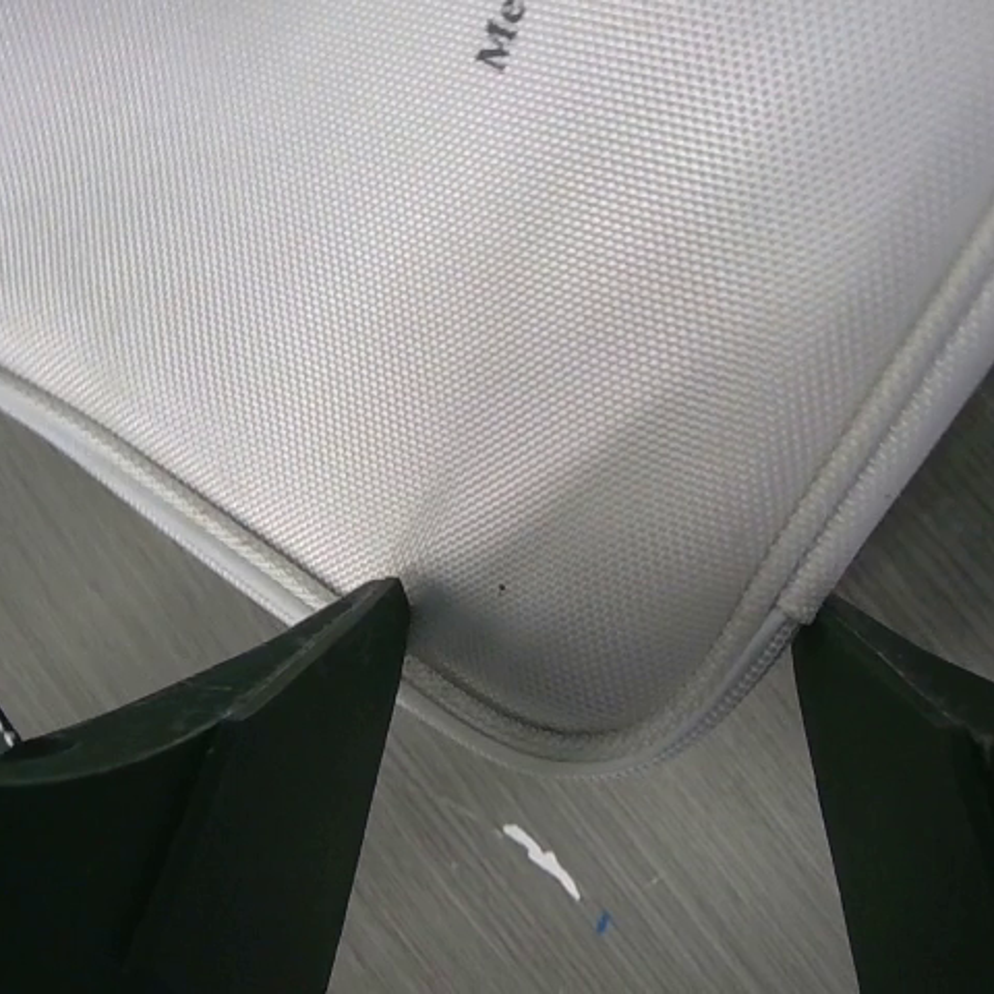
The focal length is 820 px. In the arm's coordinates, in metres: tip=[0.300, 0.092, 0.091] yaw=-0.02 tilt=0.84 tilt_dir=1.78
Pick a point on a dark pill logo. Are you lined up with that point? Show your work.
Dark pill logo: pixel (504, 32)
Spot straight below the gripper: (594, 603)
Offset right in the picture ~ -0.010 m
Offset up in the picture ~ 0.094 m
Picture right, in the arm's axes = (cos(yaw), sin(yaw)) = (cos(-0.02), sin(-0.02)) = (1.000, -0.020)
Picture up, in the arm's axes = (-sin(yaw), cos(yaw)) = (0.020, 1.000)
Move = offset right * picture right + offset up * picture up = -0.010 * (1.000, -0.020) + 0.094 * (0.020, 1.000) = (-0.008, 0.094) m
Goal = tip + move = (0.300, 0.092) + (-0.008, 0.094) = (0.292, 0.186) m
Distance to move = sqrt((-0.008)**2 + 0.094**2) = 0.094 m
Lined up (within 0.02 m)? 0.094 >= 0.02, so no
